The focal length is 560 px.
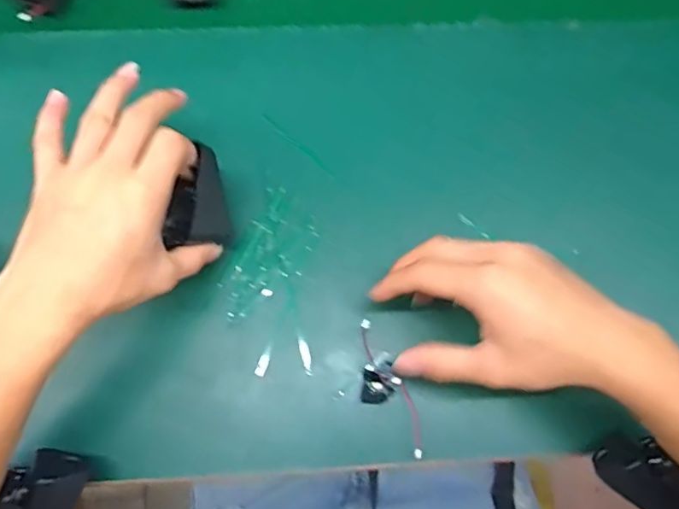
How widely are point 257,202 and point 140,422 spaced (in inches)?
7.19

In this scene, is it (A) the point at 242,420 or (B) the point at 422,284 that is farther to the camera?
(A) the point at 242,420

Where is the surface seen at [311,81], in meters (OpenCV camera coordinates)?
(-0.022, -0.140, 0.462)

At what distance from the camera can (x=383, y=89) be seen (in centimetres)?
46.6

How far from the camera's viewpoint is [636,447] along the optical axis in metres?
0.355

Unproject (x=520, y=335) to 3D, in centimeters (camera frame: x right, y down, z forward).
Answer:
(9.7, 4.3, 29.4)

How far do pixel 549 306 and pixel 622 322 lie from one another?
0.162 ft

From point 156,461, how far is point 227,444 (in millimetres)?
50

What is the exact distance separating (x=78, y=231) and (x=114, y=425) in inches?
6.25

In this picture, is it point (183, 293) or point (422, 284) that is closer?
point (422, 284)

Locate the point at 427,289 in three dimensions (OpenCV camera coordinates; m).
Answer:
(0.053, 0.021, 0.329)

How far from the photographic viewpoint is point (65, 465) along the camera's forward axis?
1.173 feet

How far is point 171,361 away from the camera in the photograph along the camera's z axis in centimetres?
41.6

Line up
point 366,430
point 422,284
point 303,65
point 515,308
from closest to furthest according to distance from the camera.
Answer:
point 515,308 → point 422,284 → point 366,430 → point 303,65

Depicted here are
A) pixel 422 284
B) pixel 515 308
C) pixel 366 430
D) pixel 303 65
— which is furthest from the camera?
pixel 303 65

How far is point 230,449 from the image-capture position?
402 mm

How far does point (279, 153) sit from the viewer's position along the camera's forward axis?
0.451 meters

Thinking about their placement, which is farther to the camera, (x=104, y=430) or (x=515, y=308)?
(x=104, y=430)

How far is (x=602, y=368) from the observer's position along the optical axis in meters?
0.293

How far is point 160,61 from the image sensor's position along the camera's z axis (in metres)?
0.462

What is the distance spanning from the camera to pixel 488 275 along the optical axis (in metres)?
0.303

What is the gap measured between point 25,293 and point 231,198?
17.2cm

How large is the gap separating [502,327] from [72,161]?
0.874 feet
